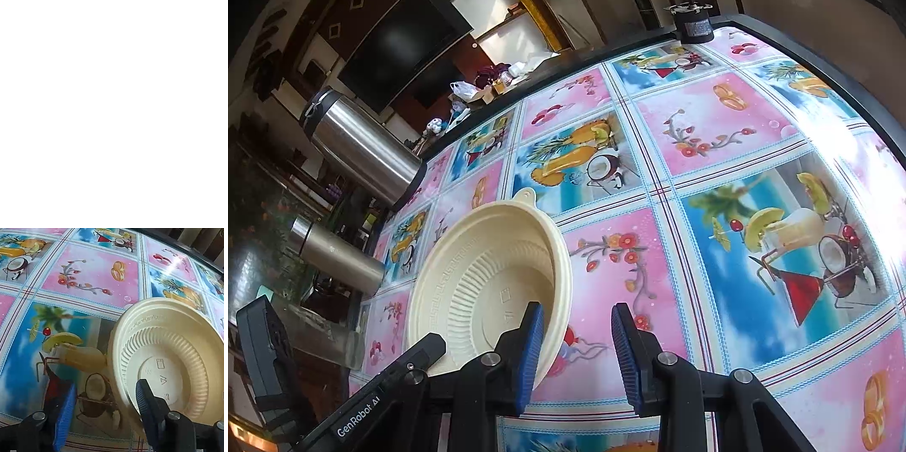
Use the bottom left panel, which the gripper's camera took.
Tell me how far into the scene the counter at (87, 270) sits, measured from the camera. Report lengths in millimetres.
Approx. 225 mm.
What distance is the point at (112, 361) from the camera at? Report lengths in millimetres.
Approx. 112 mm.
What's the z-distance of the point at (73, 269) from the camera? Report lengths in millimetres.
Approx. 218 mm.
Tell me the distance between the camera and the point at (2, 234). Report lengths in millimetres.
Approx. 220 mm.
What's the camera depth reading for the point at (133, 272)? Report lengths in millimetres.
Approx. 254 mm.
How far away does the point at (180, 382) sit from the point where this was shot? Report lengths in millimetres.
Approx. 176 mm.
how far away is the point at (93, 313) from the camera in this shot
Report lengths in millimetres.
Approx. 189 mm.
